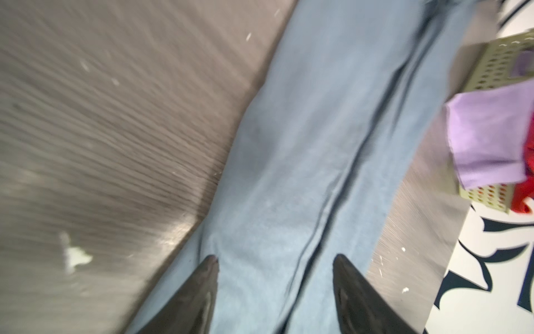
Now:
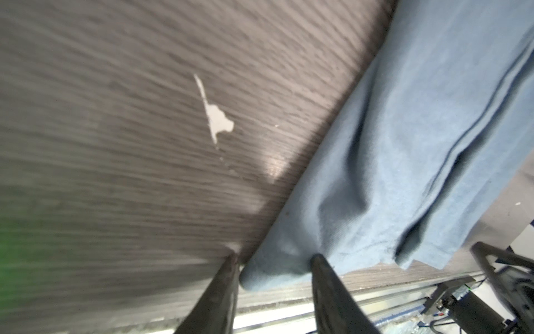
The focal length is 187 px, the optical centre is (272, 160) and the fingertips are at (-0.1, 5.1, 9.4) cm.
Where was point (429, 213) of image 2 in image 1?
[293, 310]
